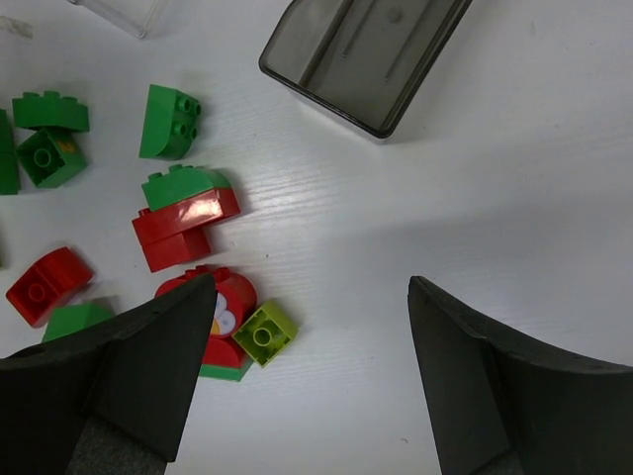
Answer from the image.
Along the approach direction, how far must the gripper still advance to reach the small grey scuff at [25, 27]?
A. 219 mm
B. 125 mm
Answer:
A
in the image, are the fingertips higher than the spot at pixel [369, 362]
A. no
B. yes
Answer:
B
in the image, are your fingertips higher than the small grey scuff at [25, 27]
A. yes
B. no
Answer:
B
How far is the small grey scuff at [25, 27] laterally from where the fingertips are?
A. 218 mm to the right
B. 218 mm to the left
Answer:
B
